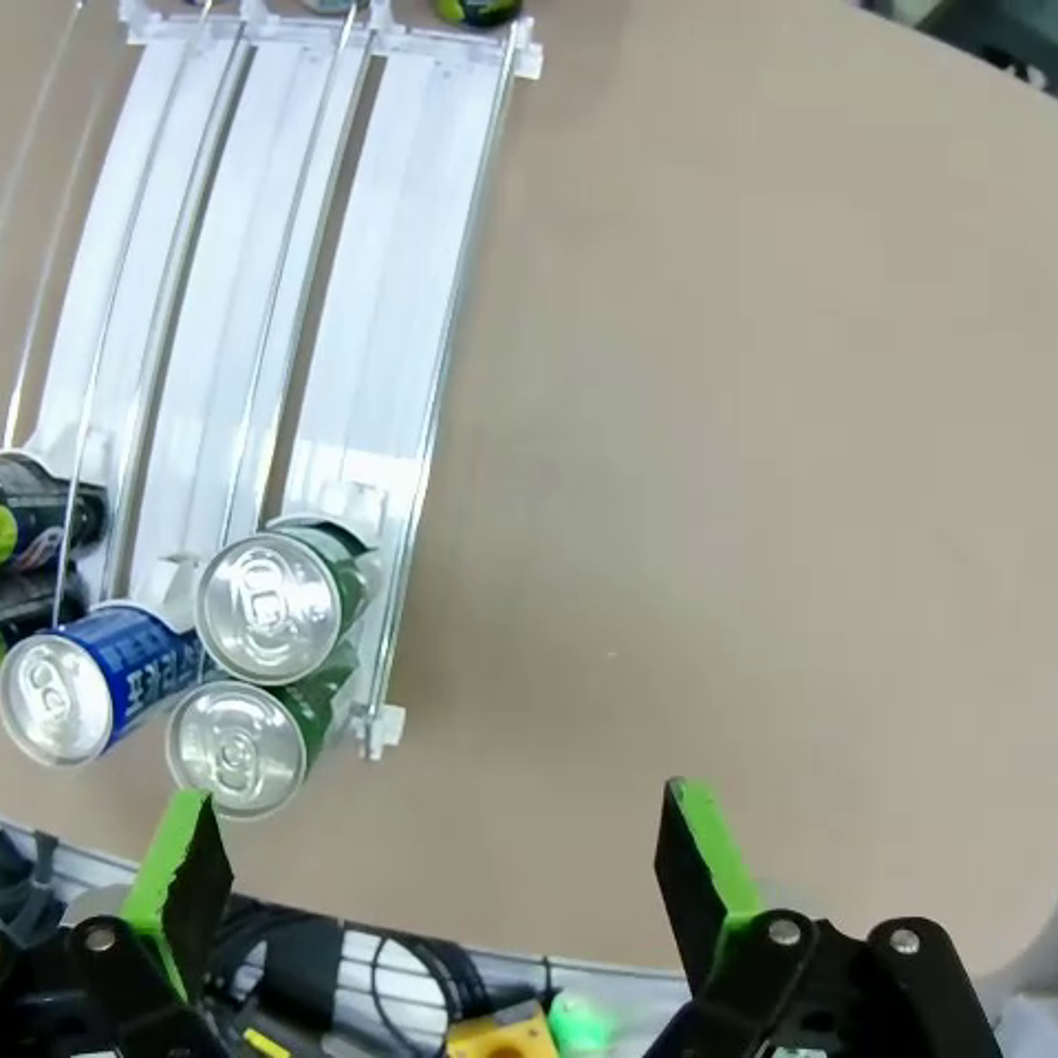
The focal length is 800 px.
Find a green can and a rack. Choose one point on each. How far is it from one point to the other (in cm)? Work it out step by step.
Green can: at (285, 594), depth ≈ 26.5 cm
Rack: at (186, 298), depth ≈ 39.1 cm
Gap in the image plane ≈ 17.0 cm
Depth gap = 39.1 - 26.5 = 12.6 cm
Straight-line distance = √(gap in the image plane² + depth gap²) = √(17.0² + 12.6²) = 21.2 cm
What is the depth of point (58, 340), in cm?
39.3
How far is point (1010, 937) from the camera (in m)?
0.41
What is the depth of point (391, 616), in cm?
40.2
